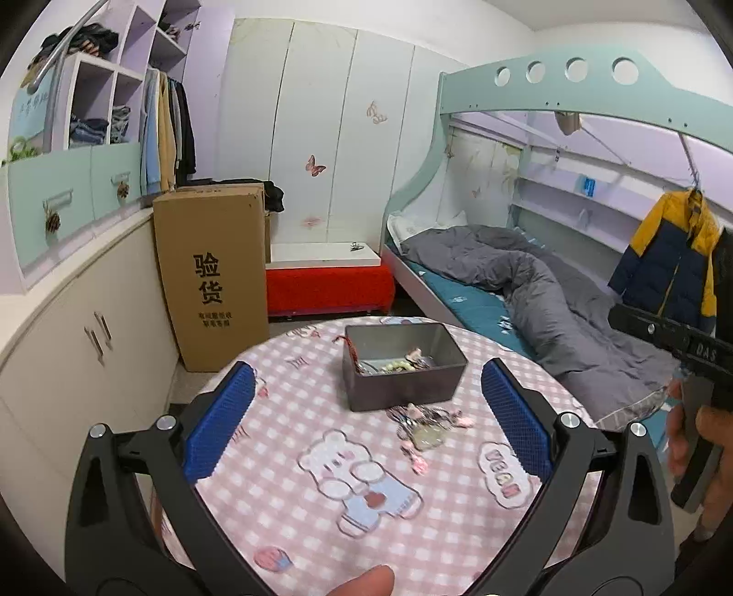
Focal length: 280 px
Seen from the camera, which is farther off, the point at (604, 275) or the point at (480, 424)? the point at (604, 275)
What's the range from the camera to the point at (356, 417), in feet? around 1.0 feet
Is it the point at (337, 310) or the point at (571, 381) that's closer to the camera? the point at (571, 381)
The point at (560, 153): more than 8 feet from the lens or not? no
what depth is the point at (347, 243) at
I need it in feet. around 6.0 feet
